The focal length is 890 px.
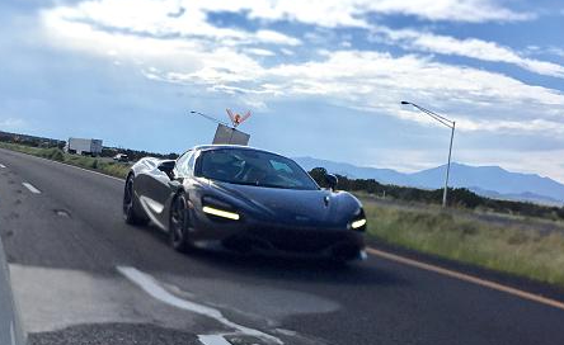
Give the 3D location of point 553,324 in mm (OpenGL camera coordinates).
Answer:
(2146, -1201, -7101)

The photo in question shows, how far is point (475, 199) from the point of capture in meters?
69.1

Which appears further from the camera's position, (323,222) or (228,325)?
(323,222)

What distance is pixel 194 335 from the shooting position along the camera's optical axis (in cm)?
572

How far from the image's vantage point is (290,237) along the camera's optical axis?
28.4 feet

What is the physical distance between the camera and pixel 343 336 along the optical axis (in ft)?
19.6

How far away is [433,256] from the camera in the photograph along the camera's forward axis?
38.2 ft

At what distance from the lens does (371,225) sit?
16.7 meters

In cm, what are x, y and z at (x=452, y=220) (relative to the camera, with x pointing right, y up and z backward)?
(431, -120, -2255)

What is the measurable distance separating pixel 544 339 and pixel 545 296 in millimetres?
2452

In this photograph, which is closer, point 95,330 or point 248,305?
point 95,330

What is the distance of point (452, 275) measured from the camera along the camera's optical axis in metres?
9.60

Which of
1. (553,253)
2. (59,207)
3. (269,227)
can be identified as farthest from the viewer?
(553,253)

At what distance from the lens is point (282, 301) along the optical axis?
23.6 feet

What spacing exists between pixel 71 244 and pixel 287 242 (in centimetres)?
261

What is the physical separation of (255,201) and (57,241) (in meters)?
2.49

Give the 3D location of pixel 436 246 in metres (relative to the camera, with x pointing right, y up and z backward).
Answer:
(2.44, -1.17, -14.12)

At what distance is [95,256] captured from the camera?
8952 millimetres

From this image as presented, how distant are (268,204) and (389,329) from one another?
2.77 meters

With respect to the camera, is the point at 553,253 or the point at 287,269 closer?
the point at 287,269

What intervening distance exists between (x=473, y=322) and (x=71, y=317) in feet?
9.81

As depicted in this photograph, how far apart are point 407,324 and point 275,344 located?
4.29ft

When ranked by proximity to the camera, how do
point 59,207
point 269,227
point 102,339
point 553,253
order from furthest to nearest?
point 553,253
point 59,207
point 269,227
point 102,339
